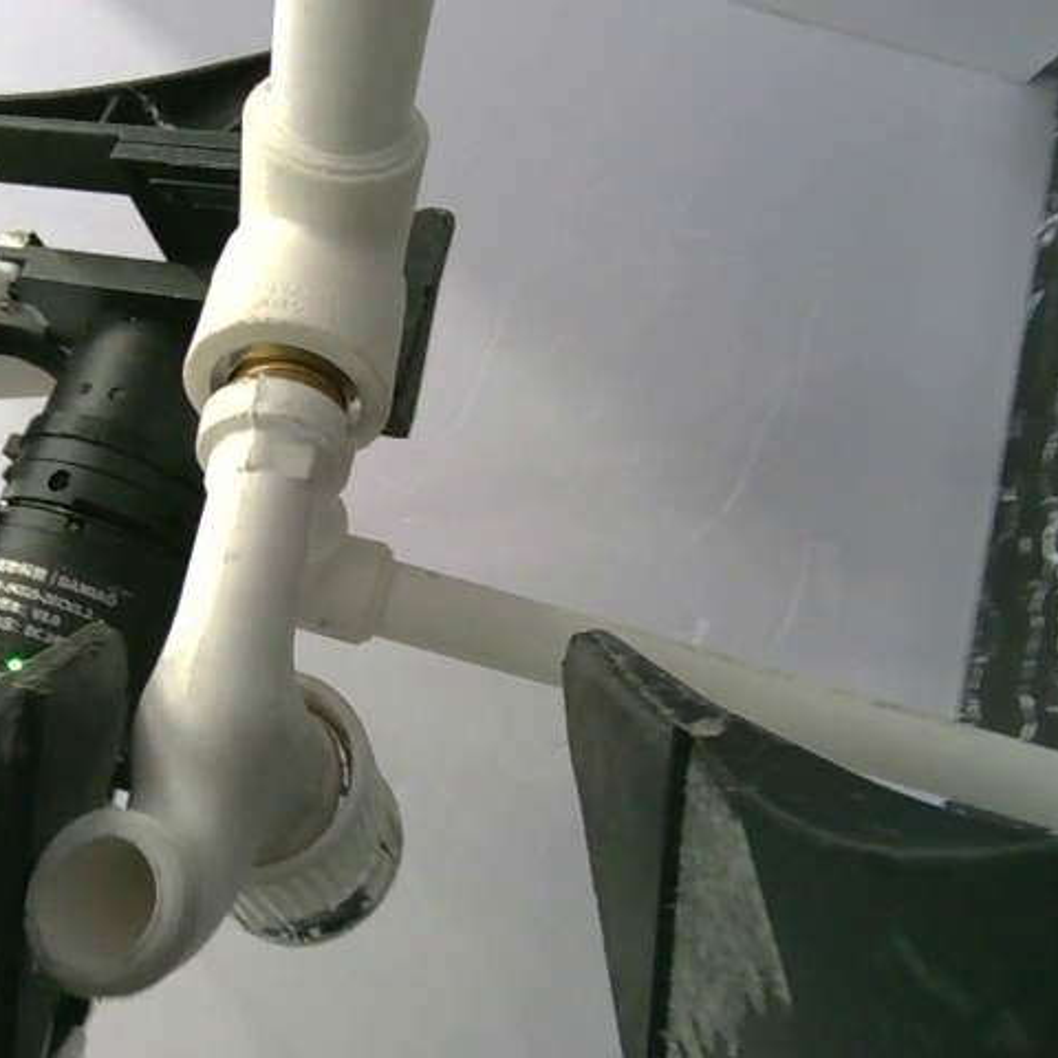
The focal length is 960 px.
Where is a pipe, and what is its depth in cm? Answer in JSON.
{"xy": [142, 871], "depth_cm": 11.9}
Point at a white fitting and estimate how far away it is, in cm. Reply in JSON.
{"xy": [305, 292], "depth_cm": 16.4}
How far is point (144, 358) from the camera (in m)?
0.236
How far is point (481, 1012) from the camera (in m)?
0.570
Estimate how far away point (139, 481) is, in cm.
22.6
